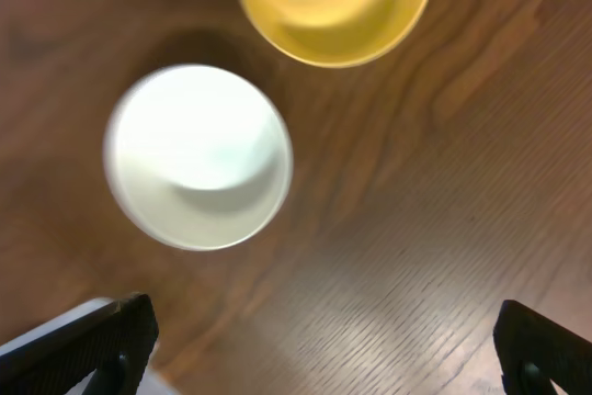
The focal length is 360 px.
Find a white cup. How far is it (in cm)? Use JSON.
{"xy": [197, 146], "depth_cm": 27.0}
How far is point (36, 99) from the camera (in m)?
0.270
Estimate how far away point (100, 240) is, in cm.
28.7
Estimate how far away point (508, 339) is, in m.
0.089
